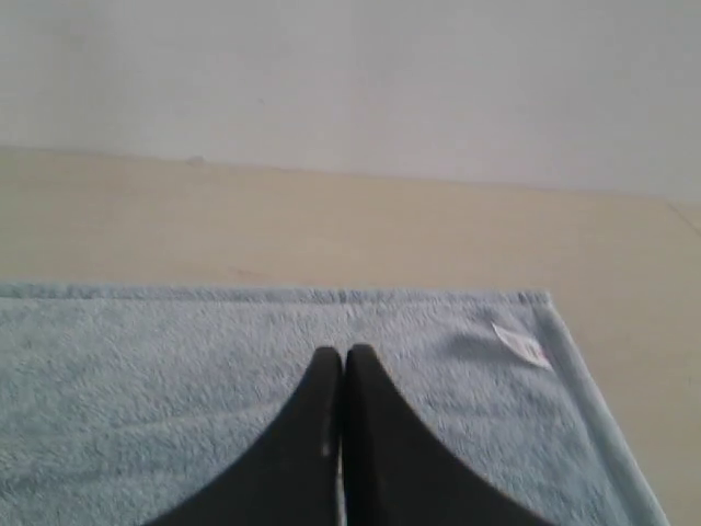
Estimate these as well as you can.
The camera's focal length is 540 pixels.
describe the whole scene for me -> A grey-blue towel is spread out on a light tan surface, with a small white tag showing near its top right corner. Dark gripper fingers come up from the bottom of the frame and meet near the middle. A plain pale wall fills the background.
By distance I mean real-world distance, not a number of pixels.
How far is point <246, 437> away from point <90, 248>? -> roughly 27.5 cm
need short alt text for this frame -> Dark robot gripper over a grey-blue towel on a tan surface.
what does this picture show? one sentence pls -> A wrist camera view of dark gripper fingers in front of a grey-blue towel laid on a tan surface, with a plain wall behind.
Compute the depth of point <90, 248> in camera coordinates. -> roughly 50.2 cm
At what distance from the camera does point <246, 437> appear? -> roughly 32.4 cm
Can you see whether the towel at pixel <164, 384> or point <508, 239> is farther from the camera? -> point <508, 239>
